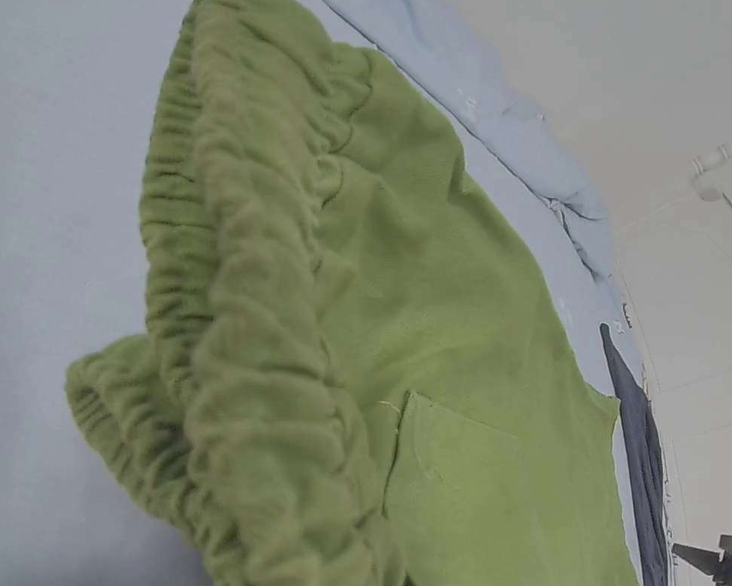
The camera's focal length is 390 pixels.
Of the two, the point at (570, 69) and the point at (561, 249), the one nearest the camera is the point at (561, 249).
Of the two, the point at (552, 226) and the point at (77, 273), the one nearest the camera is the point at (77, 273).
From the look of it, the point at (28, 185) is 87mm from the camera.
The distance from the camera to the point at (74, 242) is 91mm.
